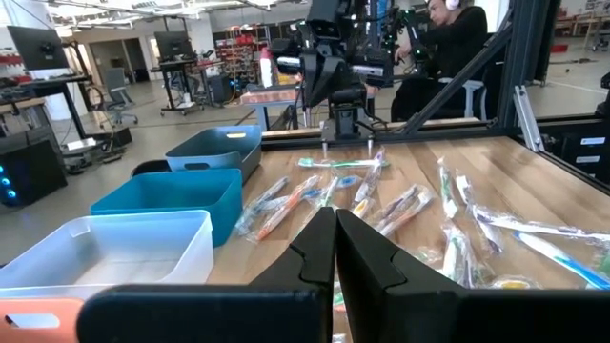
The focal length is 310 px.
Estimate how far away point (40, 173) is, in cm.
292.5
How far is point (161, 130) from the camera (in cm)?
472.1
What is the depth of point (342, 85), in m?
0.475
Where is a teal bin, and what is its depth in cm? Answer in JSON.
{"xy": [197, 190], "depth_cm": 52.2}
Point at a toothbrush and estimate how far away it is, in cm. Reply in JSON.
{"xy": [537, 243], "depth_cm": 34.9}
